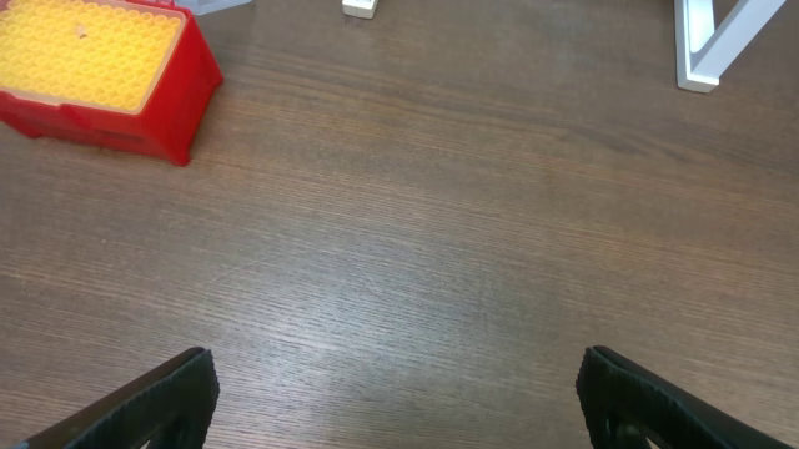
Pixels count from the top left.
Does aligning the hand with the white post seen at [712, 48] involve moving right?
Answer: yes
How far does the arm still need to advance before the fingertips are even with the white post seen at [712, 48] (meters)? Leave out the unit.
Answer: 0.265
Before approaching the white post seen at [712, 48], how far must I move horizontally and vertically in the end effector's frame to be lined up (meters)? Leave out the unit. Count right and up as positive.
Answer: (0.232, 0.048)
